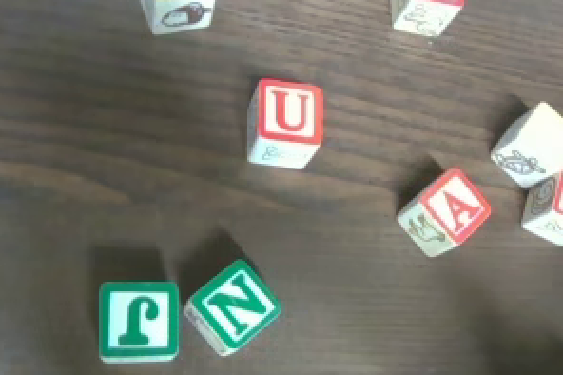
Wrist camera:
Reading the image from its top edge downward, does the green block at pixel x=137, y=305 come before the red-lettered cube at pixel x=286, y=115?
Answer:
No
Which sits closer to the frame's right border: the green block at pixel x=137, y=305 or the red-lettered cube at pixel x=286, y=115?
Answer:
The red-lettered cube
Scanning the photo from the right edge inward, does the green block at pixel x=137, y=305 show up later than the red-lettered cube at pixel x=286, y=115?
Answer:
Yes
